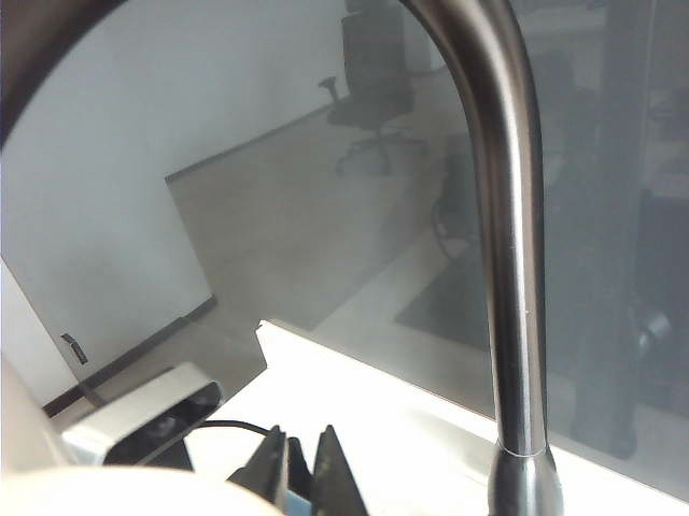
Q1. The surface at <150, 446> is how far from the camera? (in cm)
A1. 23.1 cm

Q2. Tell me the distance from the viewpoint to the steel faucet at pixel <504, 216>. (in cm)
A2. 18.1 cm

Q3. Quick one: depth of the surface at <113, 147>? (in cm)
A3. 58.2 cm

